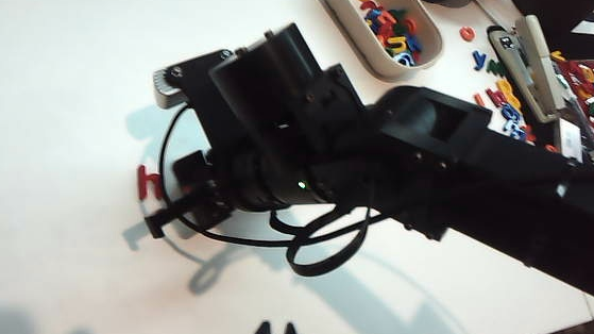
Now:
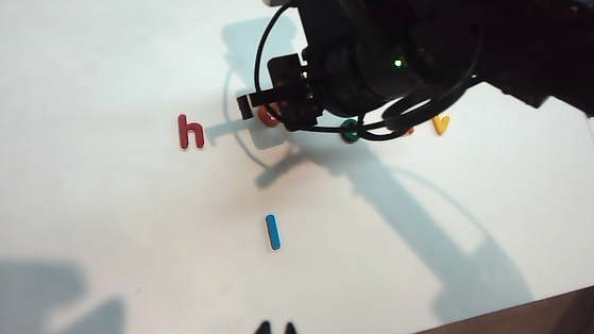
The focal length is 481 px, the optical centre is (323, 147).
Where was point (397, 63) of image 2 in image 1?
moved
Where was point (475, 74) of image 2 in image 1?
moved
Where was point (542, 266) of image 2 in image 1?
[496, 315]
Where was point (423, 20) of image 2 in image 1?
moved
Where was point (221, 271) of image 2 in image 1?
[172, 328]
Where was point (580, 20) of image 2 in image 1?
moved
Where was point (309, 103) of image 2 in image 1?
moved
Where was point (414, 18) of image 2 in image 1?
moved
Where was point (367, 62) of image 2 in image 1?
moved
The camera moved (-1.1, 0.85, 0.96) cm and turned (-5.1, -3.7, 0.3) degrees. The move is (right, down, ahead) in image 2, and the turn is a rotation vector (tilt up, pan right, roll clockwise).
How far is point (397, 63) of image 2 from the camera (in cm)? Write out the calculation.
In image 1: it moved, so can't triangulate
Depth ≈ 28.2 cm
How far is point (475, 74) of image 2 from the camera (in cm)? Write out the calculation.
In image 1: it moved, so can't triangulate
Depth ≈ 24.7 cm
